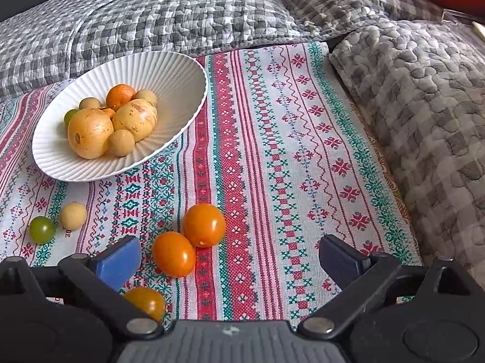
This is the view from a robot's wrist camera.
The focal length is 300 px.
Q1. Suppose each object is pasted where the other one was. Is the yellow fruit @ (90, 129) now to the left or right of the orange tomato @ (204, 223)? Format: JSON
A1. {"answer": "right"}

Q2. If this shot were displayed unmirrored, unlike a selfie preview, is the yellow fruit @ (90, 129) on the left or right of the orange tomato @ (204, 223)? Format: JSON
A2. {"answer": "left"}

